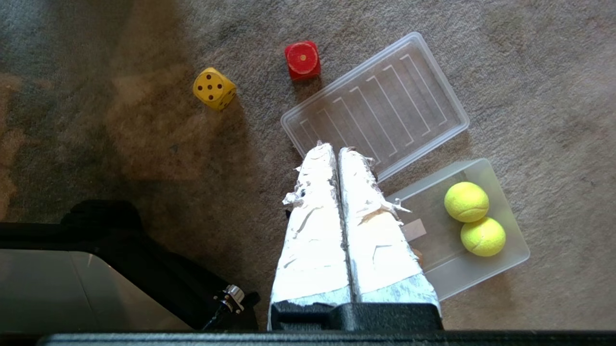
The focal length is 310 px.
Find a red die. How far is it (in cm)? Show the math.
Position in the image: (302, 60)
Edge pixels: (299, 42), (306, 78)
Apparent span = sqrt((306 - 299)^2 + (78 - 42)^2) = 37 px
Actual span ≈ 5.4 cm
Depth = focal length * actual span / apparent span = 310 * 5.4 / 37 = 45.2 cm
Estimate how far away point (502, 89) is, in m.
0.522
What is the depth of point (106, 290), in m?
0.318
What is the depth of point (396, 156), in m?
0.530
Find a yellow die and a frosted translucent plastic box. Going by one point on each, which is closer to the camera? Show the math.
Yellow die: pixel (212, 87), depth ≈ 47.7 cm
Frosted translucent plastic box: pixel (456, 269), depth ≈ 53.4 cm
Depths: 47.7 < 53.4
Closer: yellow die
